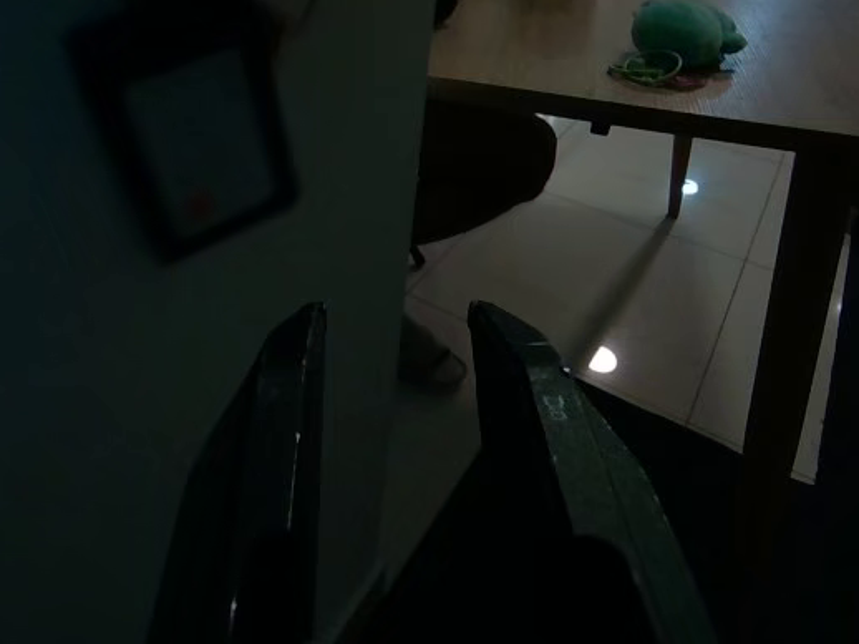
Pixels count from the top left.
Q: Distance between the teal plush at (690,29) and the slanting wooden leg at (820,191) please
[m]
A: Around 0.160 m, point to point.
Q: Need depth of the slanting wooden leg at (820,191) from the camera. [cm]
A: Close to 48.5 cm.
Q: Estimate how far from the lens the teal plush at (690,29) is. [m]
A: Close to 0.532 m.
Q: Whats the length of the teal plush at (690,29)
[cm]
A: 8.8 cm end to end.
